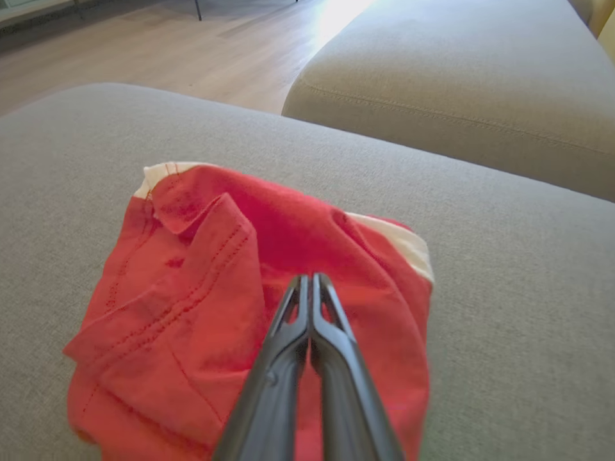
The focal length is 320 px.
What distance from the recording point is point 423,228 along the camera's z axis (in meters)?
0.22

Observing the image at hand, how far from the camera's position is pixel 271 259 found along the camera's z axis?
0.14m

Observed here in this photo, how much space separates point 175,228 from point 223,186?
28 mm

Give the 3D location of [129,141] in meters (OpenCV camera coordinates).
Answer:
(-0.174, -0.087, 0.313)

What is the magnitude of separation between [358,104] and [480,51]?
0.24 meters

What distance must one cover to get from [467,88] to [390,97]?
108mm

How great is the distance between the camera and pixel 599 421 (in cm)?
13.7

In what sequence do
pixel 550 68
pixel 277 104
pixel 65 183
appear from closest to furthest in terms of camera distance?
pixel 65 183
pixel 550 68
pixel 277 104

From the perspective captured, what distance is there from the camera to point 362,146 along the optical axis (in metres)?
0.31

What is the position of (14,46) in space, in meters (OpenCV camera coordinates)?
(-1.571, -0.992, 1.672)

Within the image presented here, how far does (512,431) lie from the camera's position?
13.5 centimetres

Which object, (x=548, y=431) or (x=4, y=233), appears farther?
(x=4, y=233)

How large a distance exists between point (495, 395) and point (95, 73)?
181.5 cm

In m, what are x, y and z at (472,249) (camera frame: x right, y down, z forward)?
(0.110, 0.013, 0.210)

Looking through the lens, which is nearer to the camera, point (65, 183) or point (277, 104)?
point (65, 183)

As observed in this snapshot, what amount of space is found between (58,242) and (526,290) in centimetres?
31.1

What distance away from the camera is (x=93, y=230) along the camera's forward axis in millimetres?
225

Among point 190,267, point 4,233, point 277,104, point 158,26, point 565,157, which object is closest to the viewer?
point 190,267

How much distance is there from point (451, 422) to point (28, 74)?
6.606 ft

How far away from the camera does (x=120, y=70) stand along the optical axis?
1.44m

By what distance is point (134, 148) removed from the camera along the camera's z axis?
0.30m

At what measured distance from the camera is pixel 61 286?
193mm

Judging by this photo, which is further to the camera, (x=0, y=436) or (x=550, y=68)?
(x=550, y=68)
